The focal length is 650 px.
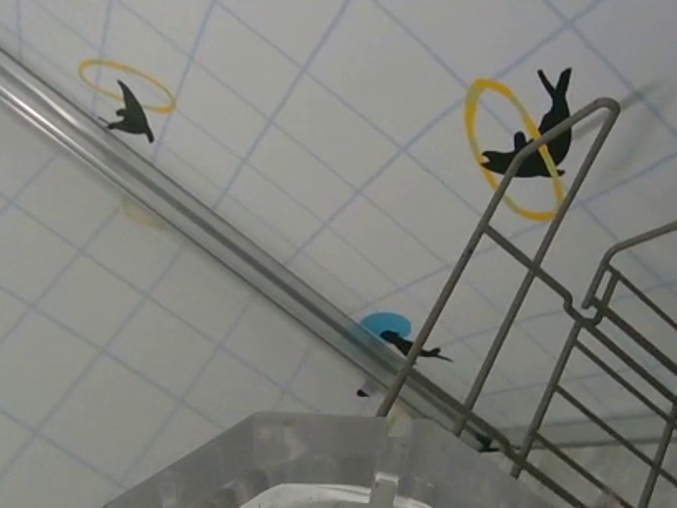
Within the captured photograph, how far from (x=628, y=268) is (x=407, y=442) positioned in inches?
15.08

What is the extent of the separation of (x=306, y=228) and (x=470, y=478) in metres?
0.512

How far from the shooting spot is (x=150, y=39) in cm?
49.5

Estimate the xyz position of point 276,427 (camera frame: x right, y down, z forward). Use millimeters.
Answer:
(-9, 24, 89)

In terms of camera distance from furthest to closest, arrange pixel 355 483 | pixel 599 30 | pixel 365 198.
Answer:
pixel 365 198
pixel 599 30
pixel 355 483

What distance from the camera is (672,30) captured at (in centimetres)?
30.2

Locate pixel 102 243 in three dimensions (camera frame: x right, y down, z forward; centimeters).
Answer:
(-23.0, -1.0, 62.9)

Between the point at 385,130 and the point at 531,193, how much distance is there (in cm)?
10.4

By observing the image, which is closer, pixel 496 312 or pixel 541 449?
pixel 496 312

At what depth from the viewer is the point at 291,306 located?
2.181 feet

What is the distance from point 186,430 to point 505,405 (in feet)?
1.051

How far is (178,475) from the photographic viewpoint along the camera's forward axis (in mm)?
84

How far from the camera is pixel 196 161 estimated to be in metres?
0.596

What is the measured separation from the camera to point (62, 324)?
592 millimetres

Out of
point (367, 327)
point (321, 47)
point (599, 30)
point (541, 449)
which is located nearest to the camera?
point (599, 30)

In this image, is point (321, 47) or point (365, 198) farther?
point (365, 198)

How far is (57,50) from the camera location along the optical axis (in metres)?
0.571

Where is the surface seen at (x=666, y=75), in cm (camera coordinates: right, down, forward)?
(15.6, -8.4, 31.9)

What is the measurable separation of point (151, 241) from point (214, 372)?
14.6 centimetres

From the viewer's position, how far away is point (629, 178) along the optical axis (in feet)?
1.226

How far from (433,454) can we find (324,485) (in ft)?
0.050

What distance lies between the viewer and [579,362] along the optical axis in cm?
53.3

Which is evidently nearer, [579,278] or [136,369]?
[579,278]
